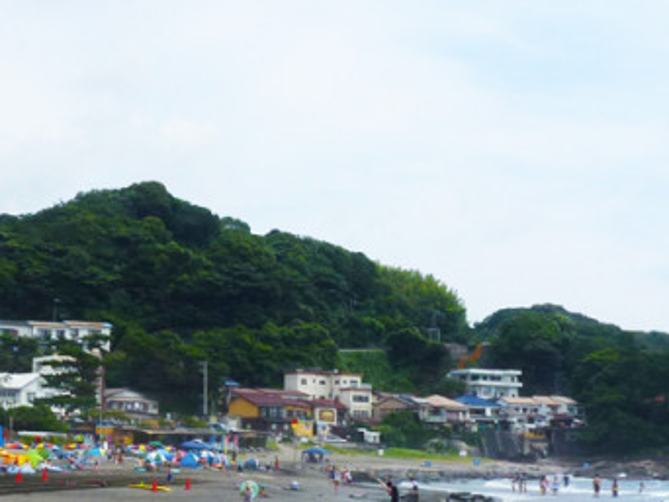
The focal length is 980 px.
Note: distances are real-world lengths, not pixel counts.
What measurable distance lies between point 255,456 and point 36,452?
24.8 metres

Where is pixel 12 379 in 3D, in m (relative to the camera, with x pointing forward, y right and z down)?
(79.55, -26.13, 10.54)

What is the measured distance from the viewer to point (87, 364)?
73.5 m

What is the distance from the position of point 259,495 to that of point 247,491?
1151cm

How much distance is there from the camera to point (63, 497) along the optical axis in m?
34.6

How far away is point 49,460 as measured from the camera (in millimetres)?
51389

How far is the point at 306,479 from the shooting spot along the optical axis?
6188 cm

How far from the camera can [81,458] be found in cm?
5468

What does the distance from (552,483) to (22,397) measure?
4286cm

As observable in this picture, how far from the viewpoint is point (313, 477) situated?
6428 cm

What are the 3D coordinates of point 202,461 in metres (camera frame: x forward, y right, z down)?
(63.98, -8.72, 13.97)

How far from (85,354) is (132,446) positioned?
887cm

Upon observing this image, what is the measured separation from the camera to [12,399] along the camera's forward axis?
78.8 meters

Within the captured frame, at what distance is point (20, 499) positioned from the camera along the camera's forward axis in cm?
3233

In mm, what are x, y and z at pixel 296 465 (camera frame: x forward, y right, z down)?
(71468, -2818, 15925)

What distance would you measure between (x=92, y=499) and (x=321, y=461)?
42016 millimetres

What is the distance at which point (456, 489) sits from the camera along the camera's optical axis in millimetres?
68973
